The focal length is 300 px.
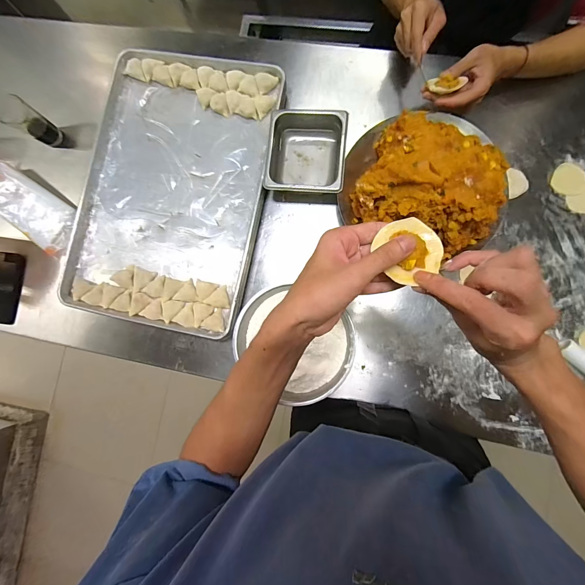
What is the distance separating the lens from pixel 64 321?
74.2cm

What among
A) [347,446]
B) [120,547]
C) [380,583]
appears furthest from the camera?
[347,446]

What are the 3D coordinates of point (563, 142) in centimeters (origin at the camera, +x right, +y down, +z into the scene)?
(58.8, -32.4, 64.7)

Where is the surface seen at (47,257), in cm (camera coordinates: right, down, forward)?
(-63.3, -8.9, 77.2)

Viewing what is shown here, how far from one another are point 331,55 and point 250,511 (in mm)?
884

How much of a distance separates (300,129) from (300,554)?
0.71m

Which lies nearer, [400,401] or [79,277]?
[400,401]

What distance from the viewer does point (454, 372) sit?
24.21 inches

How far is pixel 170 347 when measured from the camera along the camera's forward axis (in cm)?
68.3

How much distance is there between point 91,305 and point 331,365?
549 millimetres

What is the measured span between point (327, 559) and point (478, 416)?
1.765 ft

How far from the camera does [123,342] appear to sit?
717mm

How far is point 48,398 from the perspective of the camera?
68.51 inches

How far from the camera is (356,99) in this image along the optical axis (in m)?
0.69

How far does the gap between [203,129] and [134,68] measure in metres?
0.23

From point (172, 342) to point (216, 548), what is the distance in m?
0.52

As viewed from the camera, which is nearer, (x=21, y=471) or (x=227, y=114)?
(x=227, y=114)

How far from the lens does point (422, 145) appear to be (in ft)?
1.65

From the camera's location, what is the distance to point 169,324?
2.141ft

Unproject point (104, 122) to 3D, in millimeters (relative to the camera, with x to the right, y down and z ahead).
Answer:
(-450, -407, 717)

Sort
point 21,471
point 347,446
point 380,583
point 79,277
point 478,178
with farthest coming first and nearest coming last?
1. point 21,471
2. point 79,277
3. point 478,178
4. point 347,446
5. point 380,583

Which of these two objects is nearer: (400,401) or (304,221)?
(400,401)

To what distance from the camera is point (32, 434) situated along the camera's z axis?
1705 millimetres
